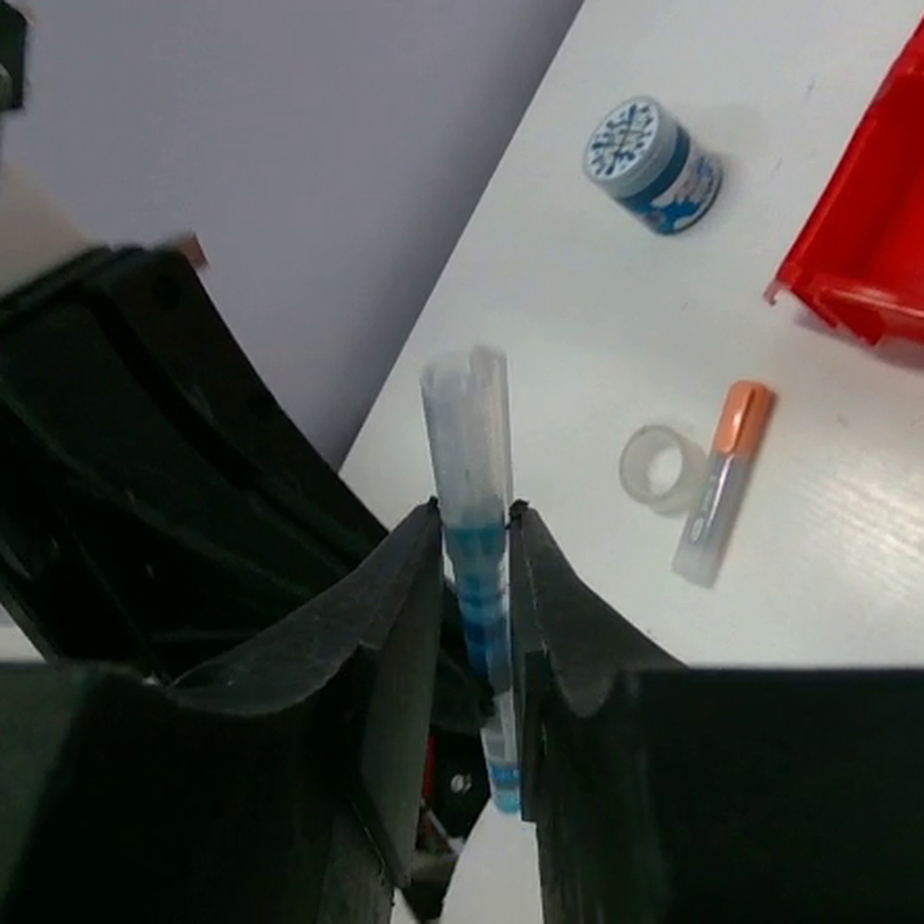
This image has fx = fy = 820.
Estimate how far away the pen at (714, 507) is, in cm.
46.1
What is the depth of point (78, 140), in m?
0.618
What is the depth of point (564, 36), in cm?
81.0
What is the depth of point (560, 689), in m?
0.071
